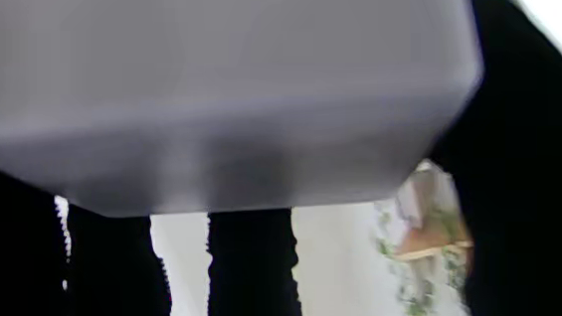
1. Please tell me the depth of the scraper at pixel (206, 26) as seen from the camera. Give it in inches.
2.4 in
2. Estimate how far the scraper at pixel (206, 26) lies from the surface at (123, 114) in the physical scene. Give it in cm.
1.4 cm
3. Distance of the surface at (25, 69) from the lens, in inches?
2.4 in
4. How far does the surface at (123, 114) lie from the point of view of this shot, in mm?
59 mm
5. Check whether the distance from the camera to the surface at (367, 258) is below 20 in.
no
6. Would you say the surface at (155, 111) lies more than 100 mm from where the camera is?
no
